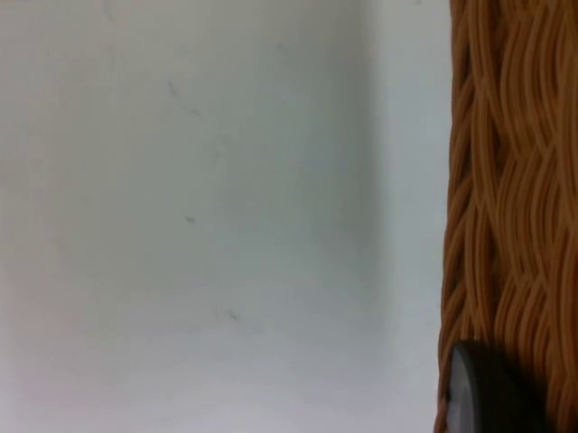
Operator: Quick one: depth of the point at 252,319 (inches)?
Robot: 12.5 inches
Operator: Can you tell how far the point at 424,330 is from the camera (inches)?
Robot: 14.6 inches
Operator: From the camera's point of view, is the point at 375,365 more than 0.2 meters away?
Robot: Yep
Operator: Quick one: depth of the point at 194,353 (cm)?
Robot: 30.1 centimeters
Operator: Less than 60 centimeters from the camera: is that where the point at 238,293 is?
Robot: Yep
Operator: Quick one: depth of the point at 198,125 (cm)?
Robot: 30.6 centimeters
